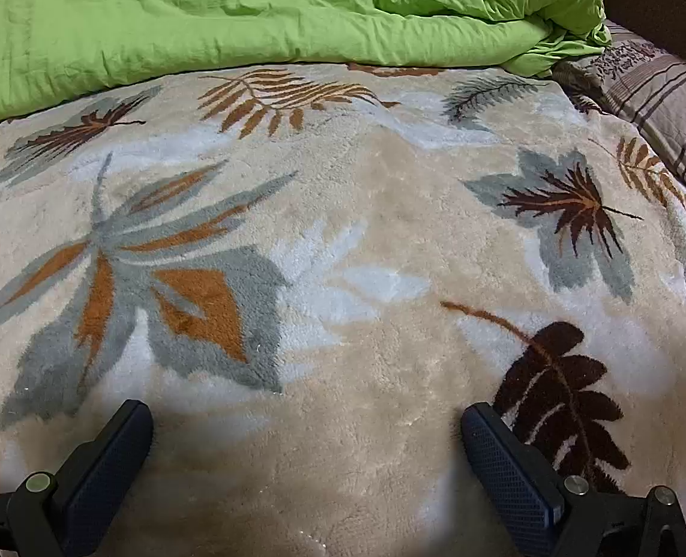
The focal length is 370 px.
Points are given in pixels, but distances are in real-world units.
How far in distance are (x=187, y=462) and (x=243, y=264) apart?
0.254ft

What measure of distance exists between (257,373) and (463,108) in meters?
0.28

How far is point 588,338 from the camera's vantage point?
12.8 centimetres

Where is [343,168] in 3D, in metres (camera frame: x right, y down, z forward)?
(0.001, -0.055, 0.181)

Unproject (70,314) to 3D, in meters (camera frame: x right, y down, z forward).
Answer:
(-0.107, 0.013, 0.116)

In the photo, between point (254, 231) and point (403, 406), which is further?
point (254, 231)

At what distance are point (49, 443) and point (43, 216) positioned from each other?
0.442 feet

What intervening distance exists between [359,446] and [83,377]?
0.10 meters

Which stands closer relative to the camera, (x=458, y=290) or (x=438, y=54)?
(x=458, y=290)

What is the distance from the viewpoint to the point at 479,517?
0.08 meters

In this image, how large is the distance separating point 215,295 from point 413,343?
0.07m

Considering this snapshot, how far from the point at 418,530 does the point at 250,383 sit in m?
0.07

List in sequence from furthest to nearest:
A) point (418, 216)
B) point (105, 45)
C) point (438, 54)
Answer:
point (438, 54) > point (105, 45) > point (418, 216)

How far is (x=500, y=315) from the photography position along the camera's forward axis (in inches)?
5.24

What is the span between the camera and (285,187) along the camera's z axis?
172 mm

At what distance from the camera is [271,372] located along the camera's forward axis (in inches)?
4.36

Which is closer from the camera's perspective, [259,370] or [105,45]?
[259,370]

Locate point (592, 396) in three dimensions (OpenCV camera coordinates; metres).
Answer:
(0.095, 0.042, 0.110)

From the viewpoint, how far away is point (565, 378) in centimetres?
11.5

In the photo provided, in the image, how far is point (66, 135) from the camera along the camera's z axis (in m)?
0.22

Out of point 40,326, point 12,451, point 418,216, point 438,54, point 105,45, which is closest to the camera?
point 12,451

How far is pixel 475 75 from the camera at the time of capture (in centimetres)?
36.6

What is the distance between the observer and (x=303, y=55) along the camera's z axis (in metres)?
0.31
